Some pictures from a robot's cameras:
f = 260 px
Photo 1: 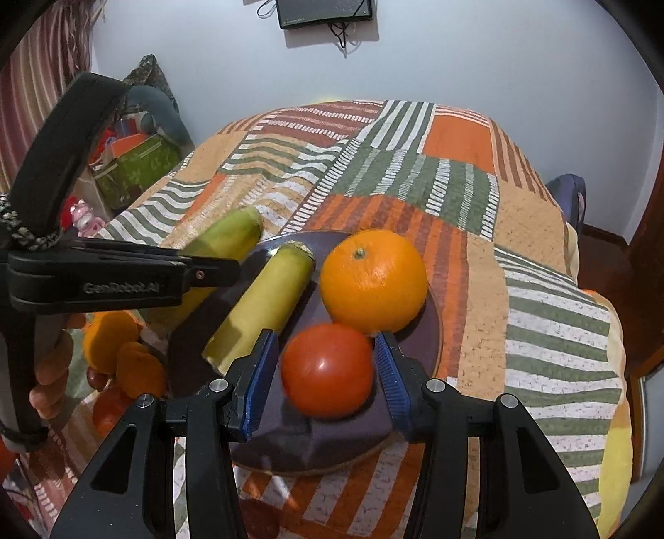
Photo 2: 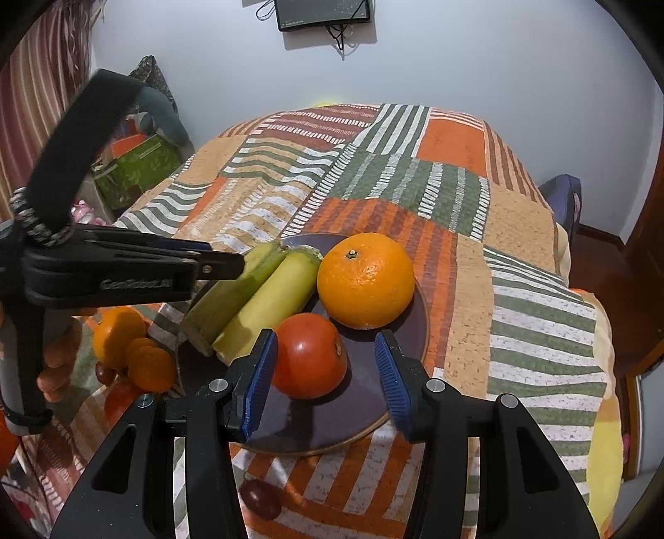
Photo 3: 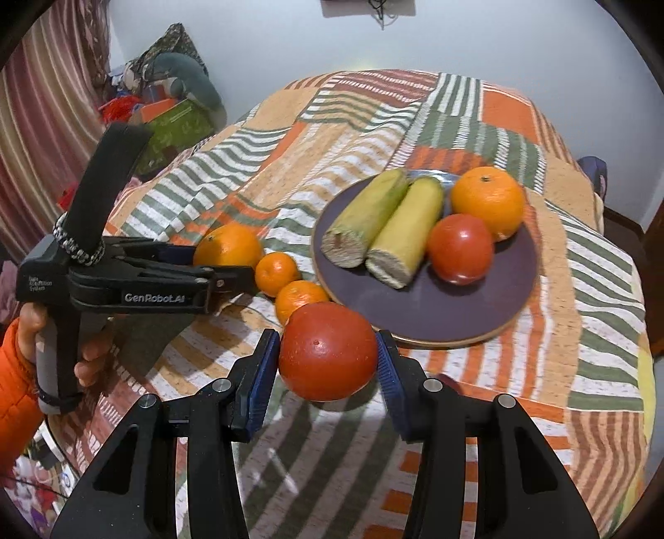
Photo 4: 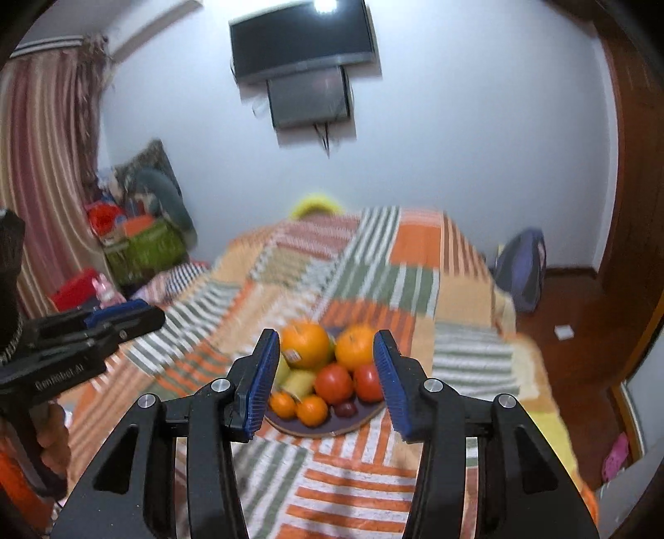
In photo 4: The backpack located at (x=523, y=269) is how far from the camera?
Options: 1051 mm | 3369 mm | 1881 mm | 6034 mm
1051 mm

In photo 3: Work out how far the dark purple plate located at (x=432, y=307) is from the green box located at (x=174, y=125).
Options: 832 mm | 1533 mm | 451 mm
1533 mm

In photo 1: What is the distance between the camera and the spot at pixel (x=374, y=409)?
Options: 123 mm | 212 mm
123 mm

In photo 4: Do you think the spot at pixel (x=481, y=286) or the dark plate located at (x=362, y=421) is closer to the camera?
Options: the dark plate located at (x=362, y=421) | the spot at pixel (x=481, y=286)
the dark plate located at (x=362, y=421)

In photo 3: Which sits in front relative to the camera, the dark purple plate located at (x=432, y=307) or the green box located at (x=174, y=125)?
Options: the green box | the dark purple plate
the dark purple plate

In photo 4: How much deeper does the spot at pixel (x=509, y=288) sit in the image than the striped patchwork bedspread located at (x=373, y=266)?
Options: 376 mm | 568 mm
568 mm

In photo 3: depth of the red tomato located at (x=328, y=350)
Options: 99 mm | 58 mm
99 mm

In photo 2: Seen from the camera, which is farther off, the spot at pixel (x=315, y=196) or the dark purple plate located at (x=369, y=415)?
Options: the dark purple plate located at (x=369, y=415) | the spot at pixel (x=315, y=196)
the spot at pixel (x=315, y=196)

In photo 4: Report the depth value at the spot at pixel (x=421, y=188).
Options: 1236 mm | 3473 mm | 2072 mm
1236 mm

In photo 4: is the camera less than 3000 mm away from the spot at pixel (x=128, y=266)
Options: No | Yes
Yes

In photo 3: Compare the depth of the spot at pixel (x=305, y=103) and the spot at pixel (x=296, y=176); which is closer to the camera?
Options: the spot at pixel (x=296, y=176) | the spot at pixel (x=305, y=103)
the spot at pixel (x=296, y=176)

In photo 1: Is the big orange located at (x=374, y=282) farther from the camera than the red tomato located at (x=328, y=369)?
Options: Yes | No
Yes

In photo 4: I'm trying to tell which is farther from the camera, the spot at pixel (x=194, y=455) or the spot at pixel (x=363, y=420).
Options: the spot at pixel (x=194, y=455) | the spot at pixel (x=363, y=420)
the spot at pixel (x=363, y=420)

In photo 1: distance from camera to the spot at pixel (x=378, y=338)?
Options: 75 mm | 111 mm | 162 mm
111 mm

